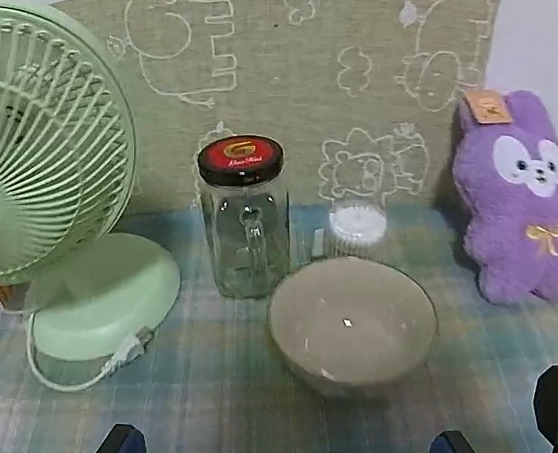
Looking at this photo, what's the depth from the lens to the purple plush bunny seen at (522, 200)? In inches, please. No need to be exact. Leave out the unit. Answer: 16
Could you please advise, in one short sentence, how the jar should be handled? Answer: Grip it gently but firmly around its body, since it looks like glass and could break if dropped.
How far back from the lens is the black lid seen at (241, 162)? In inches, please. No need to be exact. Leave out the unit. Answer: 15
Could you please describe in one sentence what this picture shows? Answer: A pale green fan, a glass jar with a dark lid, a small clear container, an empty bowl and a purple plush toy sit on a plaid cloth in front of a backdrop with white animal line drawings.
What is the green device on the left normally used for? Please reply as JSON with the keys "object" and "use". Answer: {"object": "fan", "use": "moving air to cool people or a room"}
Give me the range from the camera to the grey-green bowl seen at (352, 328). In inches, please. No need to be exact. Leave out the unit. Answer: 15
